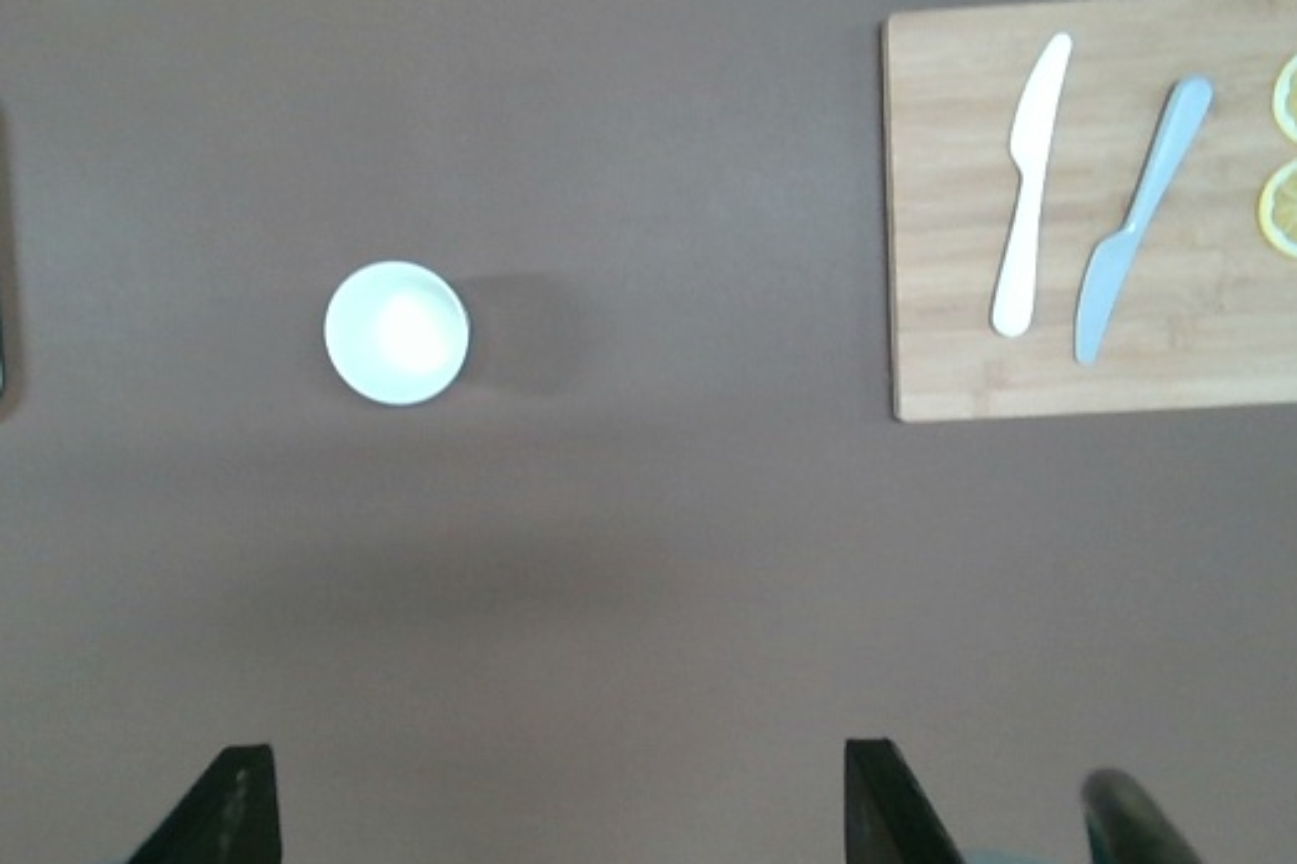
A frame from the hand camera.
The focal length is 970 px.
[INFO] breadth of the white cup (centimeters): 8
[INFO] distance from the wooden cutting board at [1223, 319] to the white cup at [394, 319] (centimeters): 49
